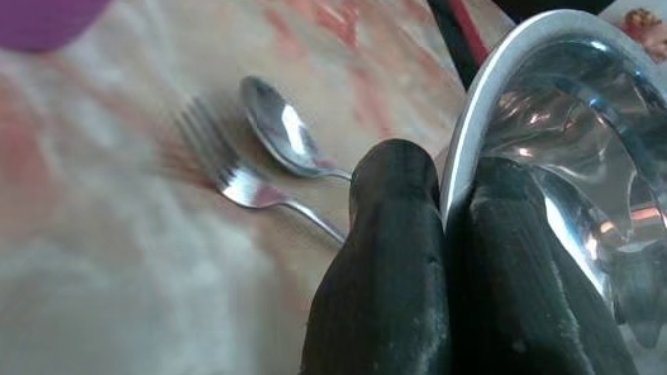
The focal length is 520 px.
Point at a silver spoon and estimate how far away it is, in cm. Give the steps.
Location: (274, 117)
Opposite edges: (240, 81), (320, 176)
Apparent size = √((320 − 240)² + (176 − 81)²) = 124 px
True size ≈ 5.7 cm
Distance from the camera = focal length × true size / apparent size = 520 × 5.7 / 124 = 23.9 cm
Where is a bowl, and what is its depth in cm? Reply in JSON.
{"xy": [568, 100], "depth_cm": 15.3}
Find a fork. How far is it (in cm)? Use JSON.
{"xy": [244, 185], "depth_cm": 21.5}
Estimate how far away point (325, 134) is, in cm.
28.7
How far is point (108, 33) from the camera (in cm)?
21.3
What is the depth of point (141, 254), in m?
0.164
